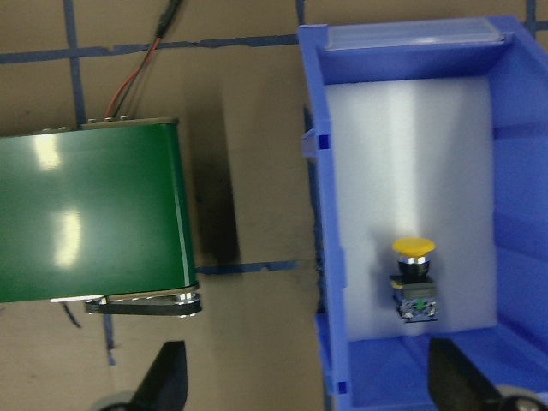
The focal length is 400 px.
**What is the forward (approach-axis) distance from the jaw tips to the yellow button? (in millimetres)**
230 mm

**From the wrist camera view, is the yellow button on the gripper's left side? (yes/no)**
no

